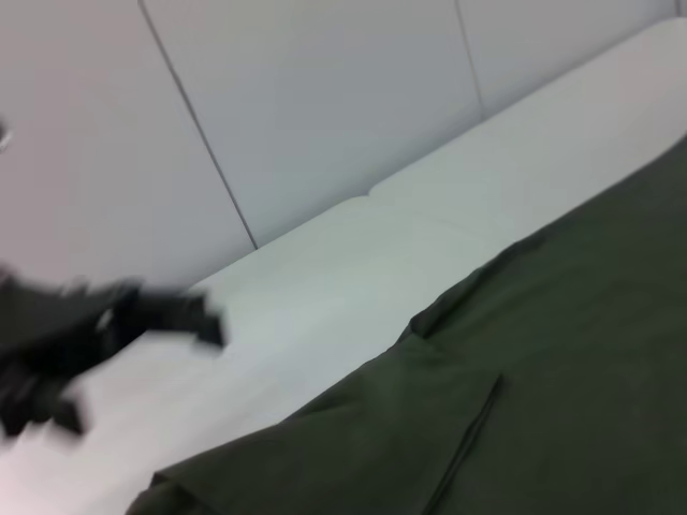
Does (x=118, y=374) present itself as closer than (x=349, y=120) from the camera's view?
Yes

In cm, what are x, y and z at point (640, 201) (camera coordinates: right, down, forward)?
(26.4, -5.3, 59.7)

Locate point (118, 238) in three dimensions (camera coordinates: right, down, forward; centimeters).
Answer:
(-27.1, -2.5, 76.9)

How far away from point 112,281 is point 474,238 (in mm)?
432

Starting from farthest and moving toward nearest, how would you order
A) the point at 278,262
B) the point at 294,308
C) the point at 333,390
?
the point at 278,262
the point at 294,308
the point at 333,390

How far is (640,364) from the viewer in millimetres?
421

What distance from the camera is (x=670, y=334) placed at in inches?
17.14

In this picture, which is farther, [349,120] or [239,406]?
[349,120]

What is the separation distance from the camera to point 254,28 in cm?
76.7

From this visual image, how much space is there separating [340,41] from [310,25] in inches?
1.79

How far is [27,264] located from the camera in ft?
2.401

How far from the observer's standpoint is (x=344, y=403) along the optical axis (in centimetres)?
48.3

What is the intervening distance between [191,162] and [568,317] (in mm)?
484

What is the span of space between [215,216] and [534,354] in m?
0.477

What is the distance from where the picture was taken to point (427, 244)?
0.674m

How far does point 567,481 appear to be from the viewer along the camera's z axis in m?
0.364

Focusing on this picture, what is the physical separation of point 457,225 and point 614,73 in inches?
16.17

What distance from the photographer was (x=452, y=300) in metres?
0.557

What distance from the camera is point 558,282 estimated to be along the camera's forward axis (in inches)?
20.87

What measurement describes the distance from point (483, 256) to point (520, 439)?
0.241m

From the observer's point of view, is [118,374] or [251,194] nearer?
[118,374]

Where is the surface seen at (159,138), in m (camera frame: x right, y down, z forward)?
(-0.219, -0.139, 0.753)

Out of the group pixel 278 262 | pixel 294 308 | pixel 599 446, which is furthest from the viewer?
pixel 278 262
